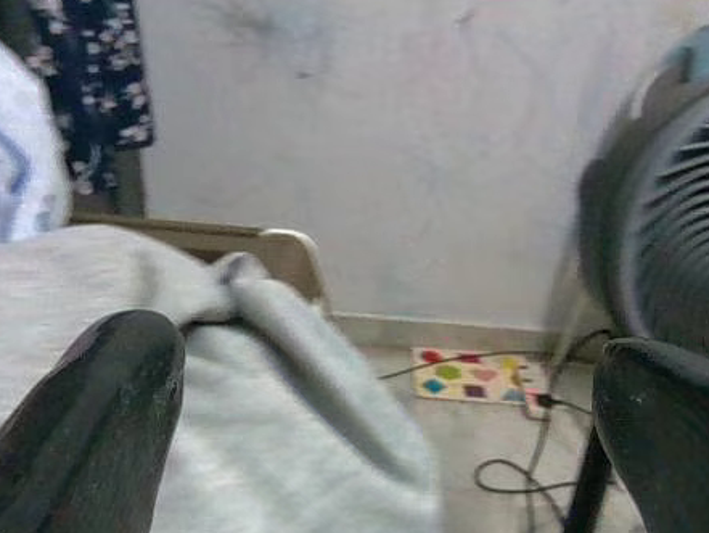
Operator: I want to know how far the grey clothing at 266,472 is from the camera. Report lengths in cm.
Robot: It's 18 centimeters away.
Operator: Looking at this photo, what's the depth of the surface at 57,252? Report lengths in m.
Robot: About 0.20 meters from the camera.
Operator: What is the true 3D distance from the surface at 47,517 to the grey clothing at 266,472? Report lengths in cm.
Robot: approx 13 centimeters
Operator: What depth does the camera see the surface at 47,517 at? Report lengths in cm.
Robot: Approximately 6 centimeters.
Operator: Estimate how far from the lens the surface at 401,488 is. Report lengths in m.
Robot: It's 0.21 meters away.
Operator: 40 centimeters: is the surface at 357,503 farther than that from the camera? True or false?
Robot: false
